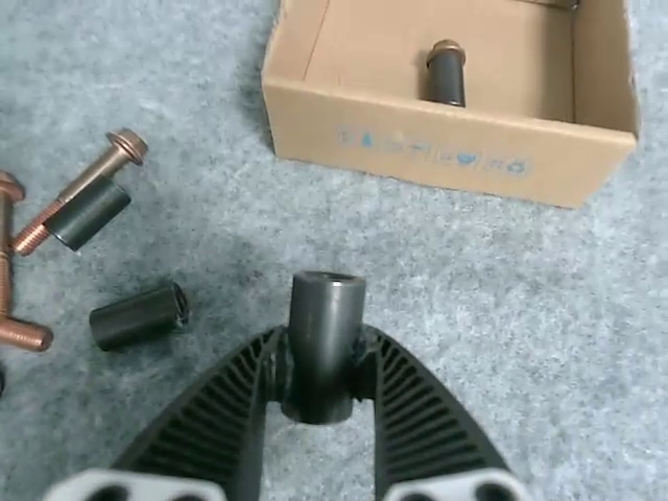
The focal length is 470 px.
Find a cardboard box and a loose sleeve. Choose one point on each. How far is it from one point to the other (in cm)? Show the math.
Cardboard box: at (438, 157), depth ≈ 20.8 cm
Loose sleeve: at (139, 314), depth ≈ 18.4 cm
Offset in the image plane ≈ 13.8 cm
Depth offset = 20.8 − 18.4 = 2.4 cm
Total distance = √(offset in the image plane² + depth offset²) = √(13.8² + 2.4²) = 14.0 cm
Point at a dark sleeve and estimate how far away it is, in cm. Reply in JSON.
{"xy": [326, 307], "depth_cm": 11.4}
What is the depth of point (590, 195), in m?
0.212
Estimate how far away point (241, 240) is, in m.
0.213
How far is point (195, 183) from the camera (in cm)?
22.6
